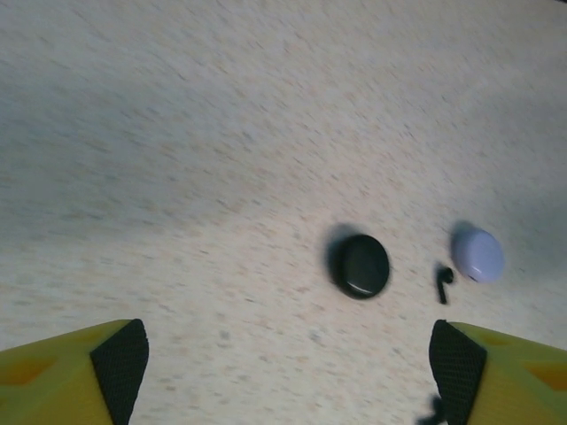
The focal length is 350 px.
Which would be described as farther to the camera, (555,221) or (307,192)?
(555,221)

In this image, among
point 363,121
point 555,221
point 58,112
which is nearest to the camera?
point 58,112

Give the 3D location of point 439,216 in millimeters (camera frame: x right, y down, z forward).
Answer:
(147, 4, 324)

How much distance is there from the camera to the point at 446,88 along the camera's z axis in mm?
383

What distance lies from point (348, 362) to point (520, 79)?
1.478 ft

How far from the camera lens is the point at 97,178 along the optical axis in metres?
0.209

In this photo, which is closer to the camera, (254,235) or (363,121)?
(254,235)

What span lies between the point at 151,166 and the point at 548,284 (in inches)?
16.20

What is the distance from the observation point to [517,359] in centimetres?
6.8

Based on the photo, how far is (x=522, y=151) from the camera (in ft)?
1.359

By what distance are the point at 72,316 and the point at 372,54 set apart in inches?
13.30

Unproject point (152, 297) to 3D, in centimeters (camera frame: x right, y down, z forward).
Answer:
(-7.8, 5.1, 20.4)

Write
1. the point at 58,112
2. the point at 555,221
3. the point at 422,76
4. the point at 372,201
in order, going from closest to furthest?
the point at 58,112 → the point at 372,201 → the point at 422,76 → the point at 555,221

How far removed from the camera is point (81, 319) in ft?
0.612

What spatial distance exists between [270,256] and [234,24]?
0.634ft

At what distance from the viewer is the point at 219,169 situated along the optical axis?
24.4 cm

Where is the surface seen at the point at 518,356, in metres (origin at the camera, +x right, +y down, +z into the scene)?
(0.047, 0.029, 0.069)

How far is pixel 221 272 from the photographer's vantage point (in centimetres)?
22.5

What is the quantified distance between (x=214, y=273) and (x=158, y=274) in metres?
0.035

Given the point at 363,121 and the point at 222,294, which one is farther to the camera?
the point at 363,121

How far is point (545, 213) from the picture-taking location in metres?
0.399

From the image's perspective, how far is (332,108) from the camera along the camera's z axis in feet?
0.996

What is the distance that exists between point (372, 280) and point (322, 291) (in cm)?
3.7
